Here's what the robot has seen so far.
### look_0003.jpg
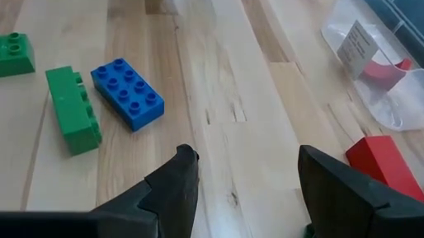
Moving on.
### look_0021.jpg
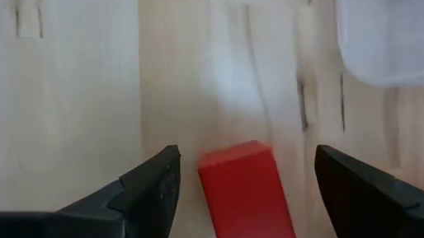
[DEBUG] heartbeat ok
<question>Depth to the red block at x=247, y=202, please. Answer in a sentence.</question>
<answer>From the viewpoint of this photo, the red block at x=247, y=202 is 0.102 m away.</answer>
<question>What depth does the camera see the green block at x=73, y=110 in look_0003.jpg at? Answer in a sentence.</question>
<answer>From where the picture was taken, the green block at x=73, y=110 in look_0003.jpg is about 0.199 m away.</answer>
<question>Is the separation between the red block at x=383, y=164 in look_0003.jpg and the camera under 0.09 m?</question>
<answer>No.</answer>
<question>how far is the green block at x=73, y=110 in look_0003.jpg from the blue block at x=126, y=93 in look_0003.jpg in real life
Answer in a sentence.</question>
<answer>The estimated distance from the green block at x=73, y=110 in look_0003.jpg to the blue block at x=126, y=93 in look_0003.jpg is 0.044 m.</answer>
